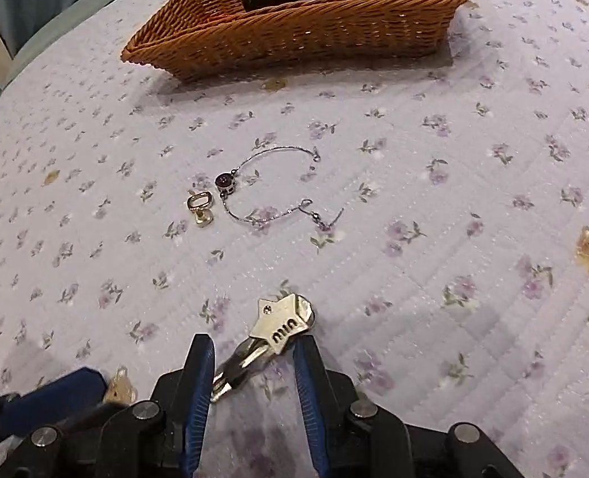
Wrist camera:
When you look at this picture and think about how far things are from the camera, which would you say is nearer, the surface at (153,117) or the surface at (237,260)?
surface at (237,260)
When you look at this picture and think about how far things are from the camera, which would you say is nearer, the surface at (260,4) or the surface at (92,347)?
surface at (92,347)
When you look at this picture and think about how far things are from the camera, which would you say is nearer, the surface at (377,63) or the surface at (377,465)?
surface at (377,465)
